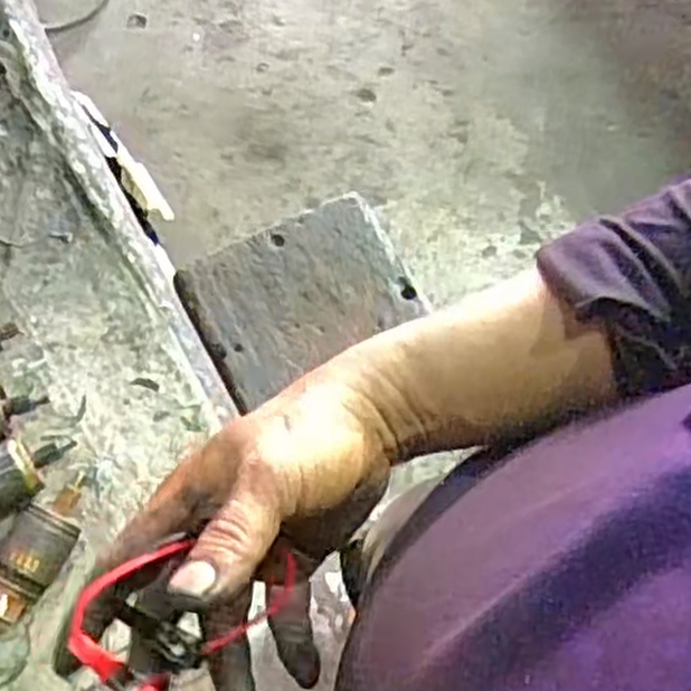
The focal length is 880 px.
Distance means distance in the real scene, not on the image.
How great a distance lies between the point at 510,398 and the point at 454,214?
3.947ft

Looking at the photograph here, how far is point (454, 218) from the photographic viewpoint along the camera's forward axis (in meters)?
1.563

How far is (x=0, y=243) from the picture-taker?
868 mm

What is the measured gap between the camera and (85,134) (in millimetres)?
944

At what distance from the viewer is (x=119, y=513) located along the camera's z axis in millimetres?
783

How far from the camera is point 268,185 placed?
61.69 inches

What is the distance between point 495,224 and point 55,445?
0.993 m

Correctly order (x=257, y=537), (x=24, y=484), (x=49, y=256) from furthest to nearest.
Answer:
(x=49, y=256) > (x=24, y=484) > (x=257, y=537)

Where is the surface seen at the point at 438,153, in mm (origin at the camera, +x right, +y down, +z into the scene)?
(169, -353, 1616)

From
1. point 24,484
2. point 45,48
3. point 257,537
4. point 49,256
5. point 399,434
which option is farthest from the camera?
point 45,48

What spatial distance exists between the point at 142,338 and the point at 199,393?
8.0cm

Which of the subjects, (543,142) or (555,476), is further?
(543,142)

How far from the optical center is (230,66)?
1.642 metres

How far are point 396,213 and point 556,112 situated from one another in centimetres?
39.4

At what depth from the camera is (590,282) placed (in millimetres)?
386

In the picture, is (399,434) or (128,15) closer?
(399,434)

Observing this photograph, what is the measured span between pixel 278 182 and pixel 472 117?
390 mm

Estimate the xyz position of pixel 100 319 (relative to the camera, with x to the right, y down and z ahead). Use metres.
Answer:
(-0.241, -0.026, 0.849)

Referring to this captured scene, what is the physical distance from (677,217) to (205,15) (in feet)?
4.875

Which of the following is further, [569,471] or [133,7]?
[133,7]

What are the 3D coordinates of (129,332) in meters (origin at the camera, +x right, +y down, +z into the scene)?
(-0.212, -0.013, 0.850)

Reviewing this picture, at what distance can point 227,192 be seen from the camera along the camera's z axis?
1547mm

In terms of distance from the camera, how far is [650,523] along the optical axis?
0.264 m
